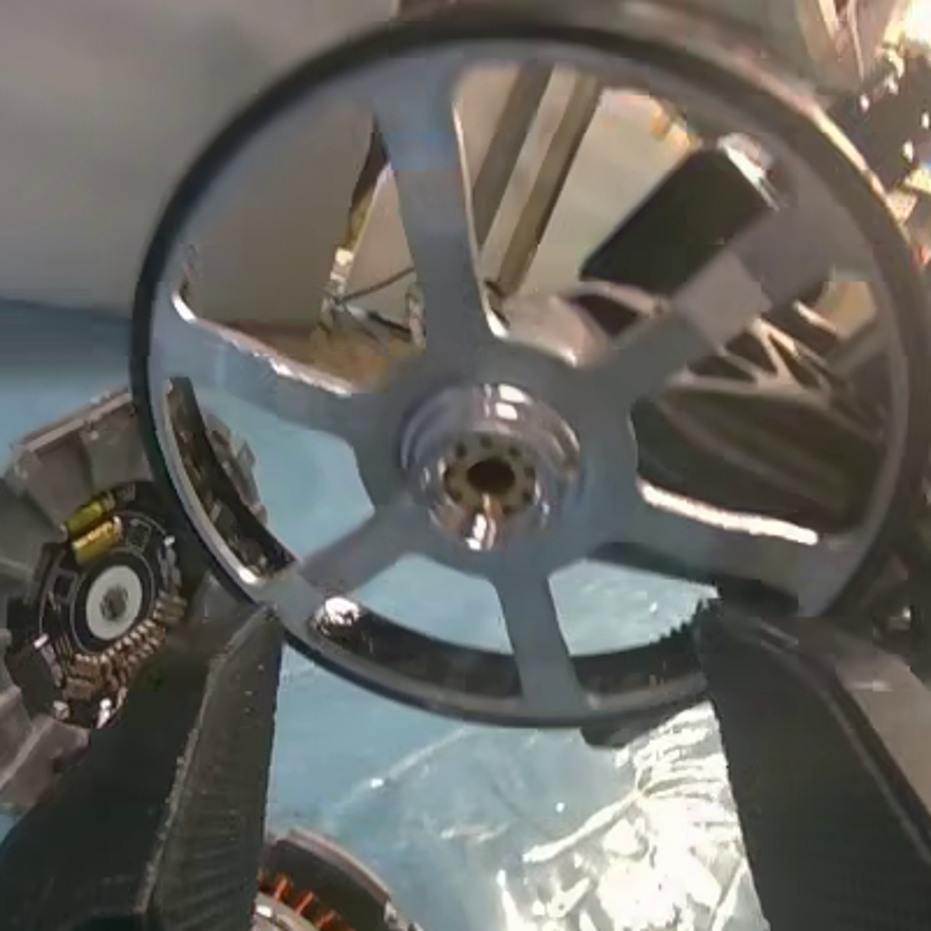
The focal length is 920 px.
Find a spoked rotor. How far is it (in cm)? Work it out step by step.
Position in the image: (494, 443)
Endpoints: (212, 559), (856, 162)
Span in the image = sqrt((856 - 212)**2 + (559 - 162)**2) = 757 px
Physical span ~ 8.2 cm
Depth = focal length * physical span / span in the image = 920 * 8.2 / 757 = 10.0 cm
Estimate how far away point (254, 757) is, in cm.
9.0
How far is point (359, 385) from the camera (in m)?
0.10
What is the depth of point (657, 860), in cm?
31.4
